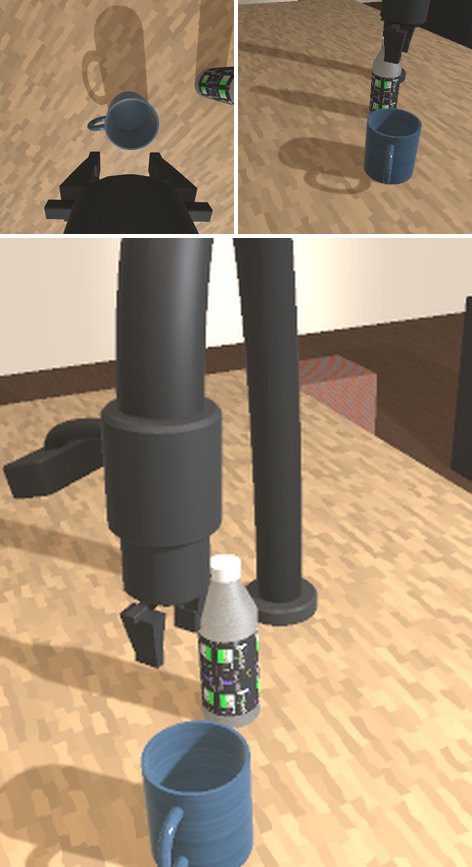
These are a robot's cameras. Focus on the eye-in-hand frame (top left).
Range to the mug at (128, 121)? 32.4 cm.
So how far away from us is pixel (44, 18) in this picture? 27.8 cm.
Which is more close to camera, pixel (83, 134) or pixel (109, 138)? Pixel (109, 138).
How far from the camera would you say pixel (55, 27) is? 28.1 cm.
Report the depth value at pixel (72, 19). 27.7 cm.
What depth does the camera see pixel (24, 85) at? 31.2 cm.
